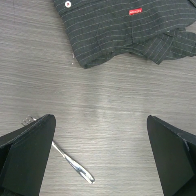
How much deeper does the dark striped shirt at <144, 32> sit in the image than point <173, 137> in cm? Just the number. 20.7
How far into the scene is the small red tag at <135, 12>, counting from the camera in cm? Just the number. 29.9
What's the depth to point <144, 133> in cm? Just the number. 36.0
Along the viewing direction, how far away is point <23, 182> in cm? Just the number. 9.2
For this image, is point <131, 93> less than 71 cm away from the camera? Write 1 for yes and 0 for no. 1
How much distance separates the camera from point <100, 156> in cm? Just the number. 34.4
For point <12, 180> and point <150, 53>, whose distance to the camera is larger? point <150, 53>
